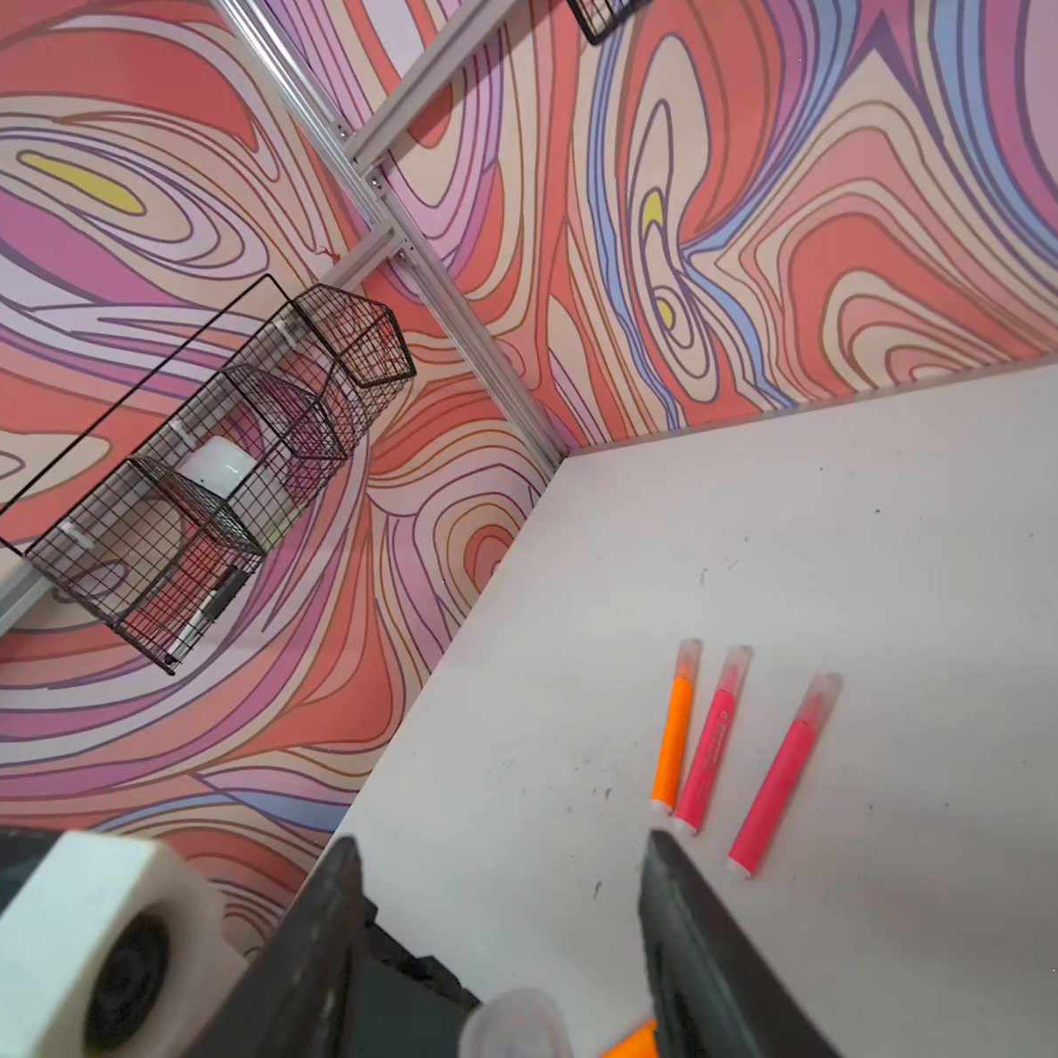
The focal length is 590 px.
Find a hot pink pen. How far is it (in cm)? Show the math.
Pixel: (769, 806)
Edges: (738, 871), (832, 674)
Size in the image = sqrt((832 - 738)**2 + (871 - 674)**2) = 218 px
Actual size ~ 13.8 cm
Distance from the camera = focal length * actual size / size in the image = 590 * 13.8 / 218 = 37.3 cm
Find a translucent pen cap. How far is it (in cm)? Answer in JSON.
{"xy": [740, 655], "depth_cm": 45.8}
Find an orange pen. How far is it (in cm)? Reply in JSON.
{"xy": [675, 736], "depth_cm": 44.2}
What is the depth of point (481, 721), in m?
0.61
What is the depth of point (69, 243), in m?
0.56
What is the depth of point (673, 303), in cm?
65.8
